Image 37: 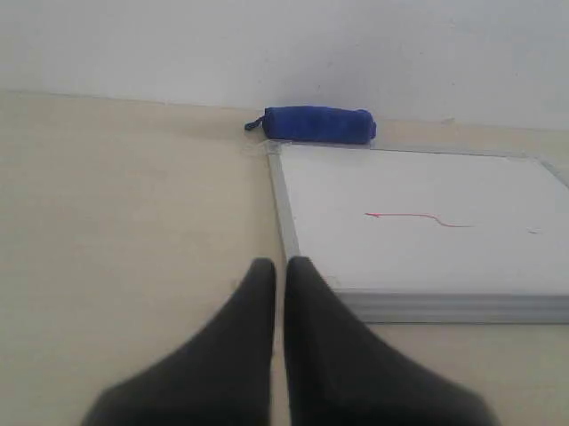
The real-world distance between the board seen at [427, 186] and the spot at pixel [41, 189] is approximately 424 mm.
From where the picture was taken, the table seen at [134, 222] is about 413 mm away.
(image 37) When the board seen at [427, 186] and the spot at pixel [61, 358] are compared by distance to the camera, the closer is the spot at pixel [61, 358].
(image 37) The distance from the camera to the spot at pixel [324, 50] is 625 mm.
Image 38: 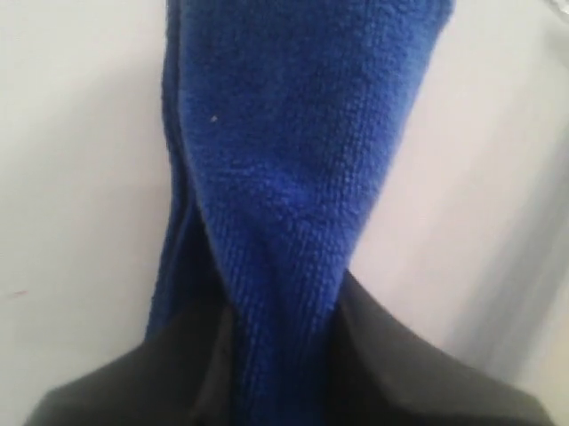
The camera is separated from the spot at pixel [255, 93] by 98 mm.
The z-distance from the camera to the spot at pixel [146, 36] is 143 mm.
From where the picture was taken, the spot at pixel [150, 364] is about 68 mm away.
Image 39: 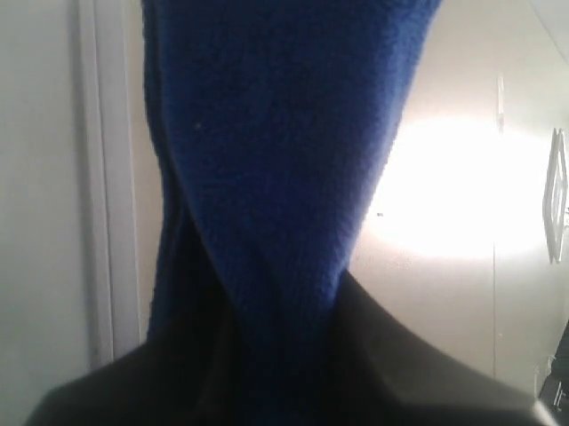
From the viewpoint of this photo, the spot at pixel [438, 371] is 65 mm away.
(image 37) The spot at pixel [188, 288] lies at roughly 351 mm from the camera.
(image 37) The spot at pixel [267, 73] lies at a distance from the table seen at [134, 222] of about 325 mm.
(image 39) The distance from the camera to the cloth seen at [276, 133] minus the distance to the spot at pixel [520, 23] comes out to -575 mm.
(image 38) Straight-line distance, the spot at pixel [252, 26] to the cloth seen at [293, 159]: 31 mm.
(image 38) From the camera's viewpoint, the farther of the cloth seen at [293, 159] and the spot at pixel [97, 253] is the spot at pixel [97, 253].
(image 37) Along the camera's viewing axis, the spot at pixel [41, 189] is 441 mm out.
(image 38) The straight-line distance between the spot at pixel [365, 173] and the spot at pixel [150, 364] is 58 mm.
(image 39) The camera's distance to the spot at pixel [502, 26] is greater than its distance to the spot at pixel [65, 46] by 439 mm.
